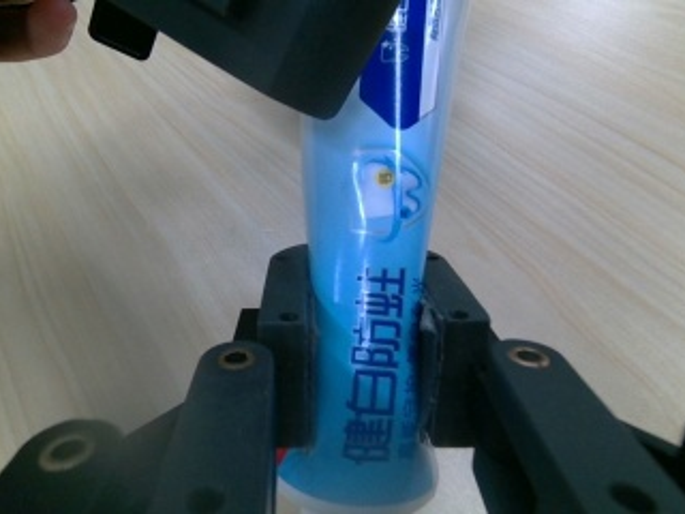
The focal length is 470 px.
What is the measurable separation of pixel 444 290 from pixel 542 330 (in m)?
0.12

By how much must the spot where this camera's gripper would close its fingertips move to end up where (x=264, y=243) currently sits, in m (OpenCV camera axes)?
(-0.039, -0.013, 0.112)

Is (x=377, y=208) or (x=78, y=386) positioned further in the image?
(x=78, y=386)

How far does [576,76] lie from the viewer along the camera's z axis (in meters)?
0.28

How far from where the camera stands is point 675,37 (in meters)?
0.30

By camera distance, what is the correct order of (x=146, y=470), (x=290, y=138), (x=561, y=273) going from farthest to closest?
1. (x=290, y=138)
2. (x=561, y=273)
3. (x=146, y=470)

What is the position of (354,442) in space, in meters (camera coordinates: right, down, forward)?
(0.002, 0.033, 0.084)

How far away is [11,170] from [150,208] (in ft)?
0.34

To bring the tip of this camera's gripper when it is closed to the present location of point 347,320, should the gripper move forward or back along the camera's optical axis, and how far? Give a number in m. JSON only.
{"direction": "back", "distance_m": 0.028}

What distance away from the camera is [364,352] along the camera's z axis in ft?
0.28

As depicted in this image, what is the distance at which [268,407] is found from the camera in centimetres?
5.9

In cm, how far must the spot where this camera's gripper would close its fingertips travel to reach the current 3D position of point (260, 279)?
10.7

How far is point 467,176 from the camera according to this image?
243 millimetres

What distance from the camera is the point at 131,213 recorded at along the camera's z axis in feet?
0.79

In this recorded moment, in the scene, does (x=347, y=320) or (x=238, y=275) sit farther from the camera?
(x=238, y=275)

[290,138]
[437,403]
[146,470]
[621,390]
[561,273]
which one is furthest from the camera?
[290,138]

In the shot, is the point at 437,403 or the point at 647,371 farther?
the point at 647,371

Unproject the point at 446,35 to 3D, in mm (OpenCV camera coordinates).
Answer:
(17, -37, 79)

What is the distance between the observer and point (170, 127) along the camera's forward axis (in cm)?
28.0

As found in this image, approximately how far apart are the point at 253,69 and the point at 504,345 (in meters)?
0.06

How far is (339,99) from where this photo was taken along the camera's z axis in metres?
0.07

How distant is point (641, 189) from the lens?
0.23 m

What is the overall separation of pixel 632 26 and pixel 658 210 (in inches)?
6.21

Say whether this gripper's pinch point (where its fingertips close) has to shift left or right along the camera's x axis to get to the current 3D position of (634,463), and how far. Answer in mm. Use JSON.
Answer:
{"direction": "right", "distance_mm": 30}

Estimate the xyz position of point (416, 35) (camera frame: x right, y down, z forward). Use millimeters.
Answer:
(12, -36, 76)

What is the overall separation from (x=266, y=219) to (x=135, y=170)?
91 millimetres
